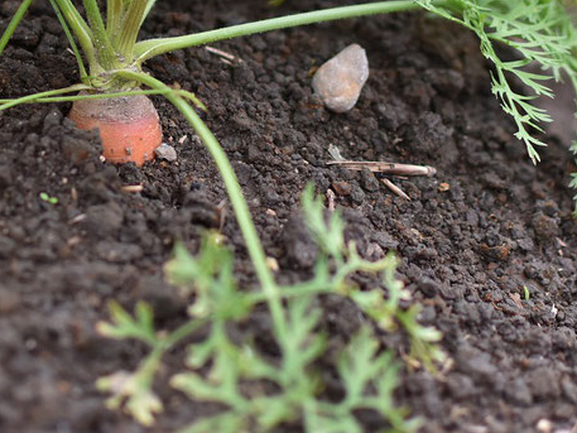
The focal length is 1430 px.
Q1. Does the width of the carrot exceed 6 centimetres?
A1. no

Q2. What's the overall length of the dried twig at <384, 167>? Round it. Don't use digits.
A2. four centimetres

